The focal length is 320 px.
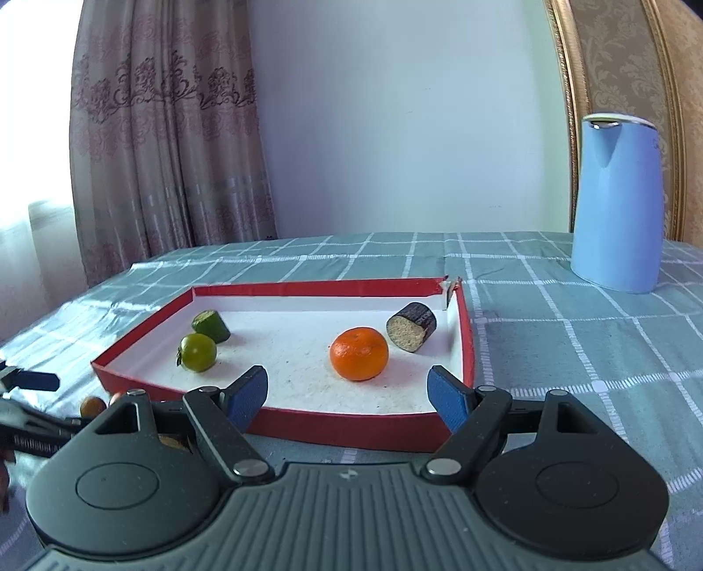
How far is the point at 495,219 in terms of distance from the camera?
1.00 metres

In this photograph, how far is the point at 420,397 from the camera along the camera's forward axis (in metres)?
0.22

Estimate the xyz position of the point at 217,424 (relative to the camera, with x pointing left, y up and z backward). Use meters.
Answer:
(0.032, -0.032, -0.072)

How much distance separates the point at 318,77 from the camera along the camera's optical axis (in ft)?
3.60

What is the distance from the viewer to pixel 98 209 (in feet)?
2.66

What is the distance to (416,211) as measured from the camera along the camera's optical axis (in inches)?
44.77

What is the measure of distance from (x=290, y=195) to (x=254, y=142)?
303 mm

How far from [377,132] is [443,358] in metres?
1.05

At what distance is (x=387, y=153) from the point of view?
1.11 meters

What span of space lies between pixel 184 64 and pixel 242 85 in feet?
1.21

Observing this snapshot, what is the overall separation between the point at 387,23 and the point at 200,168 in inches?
34.39

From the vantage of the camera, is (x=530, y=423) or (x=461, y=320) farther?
(x=461, y=320)

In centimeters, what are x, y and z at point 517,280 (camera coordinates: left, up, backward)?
(-21.9, 1.6, -38.4)

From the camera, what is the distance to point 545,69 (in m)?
0.70

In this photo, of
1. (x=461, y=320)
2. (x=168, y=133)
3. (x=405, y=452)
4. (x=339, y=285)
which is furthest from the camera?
(x=168, y=133)

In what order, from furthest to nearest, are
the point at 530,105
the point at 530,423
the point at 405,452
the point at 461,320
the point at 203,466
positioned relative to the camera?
the point at 530,105
the point at 461,320
the point at 405,452
the point at 530,423
the point at 203,466

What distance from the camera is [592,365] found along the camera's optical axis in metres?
0.21

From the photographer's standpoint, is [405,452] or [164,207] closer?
[405,452]

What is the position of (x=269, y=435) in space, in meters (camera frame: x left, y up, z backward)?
(0.050, -0.093, -0.196)

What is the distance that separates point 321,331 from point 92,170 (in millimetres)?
995

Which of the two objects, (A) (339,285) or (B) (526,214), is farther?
(B) (526,214)

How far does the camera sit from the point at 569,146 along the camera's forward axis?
2.326 ft

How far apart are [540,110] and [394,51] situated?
1.764 ft
